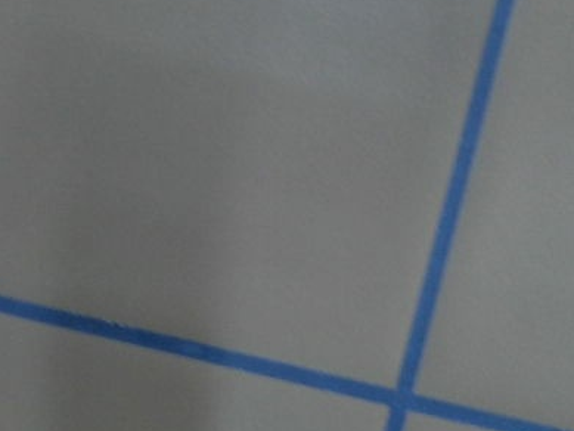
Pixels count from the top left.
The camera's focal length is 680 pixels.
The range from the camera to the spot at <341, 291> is 38.5 centimeters.
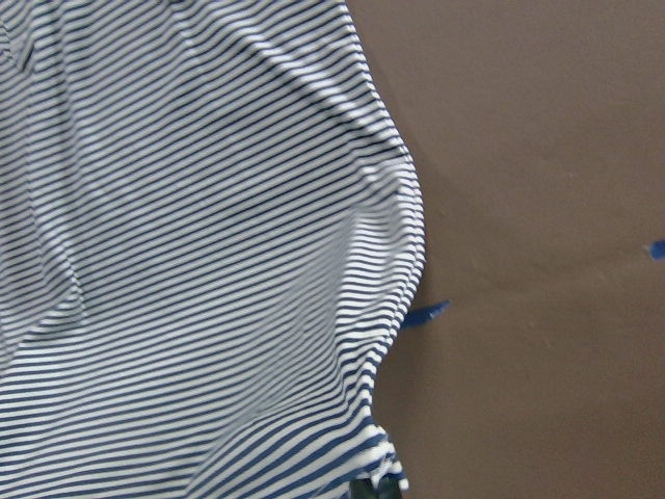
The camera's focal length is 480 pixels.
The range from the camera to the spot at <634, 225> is 27.4 centimeters.
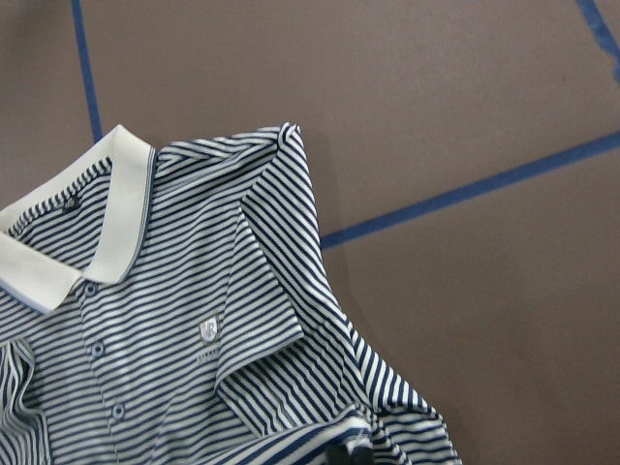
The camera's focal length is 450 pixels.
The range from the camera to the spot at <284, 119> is 35.8 centimeters.
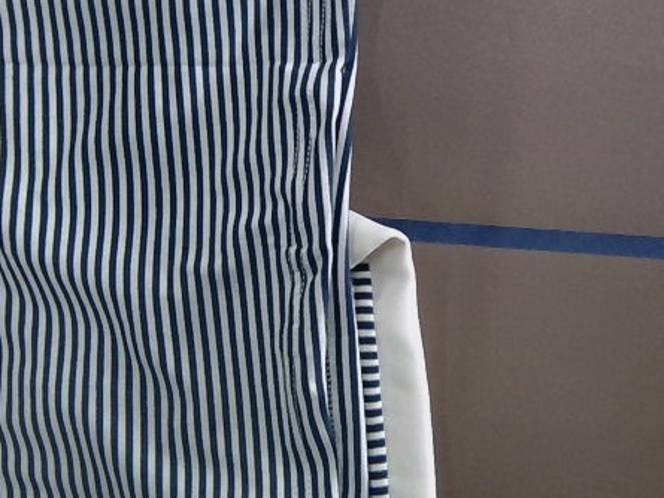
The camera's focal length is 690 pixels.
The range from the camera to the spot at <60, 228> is 31.2 centimeters.
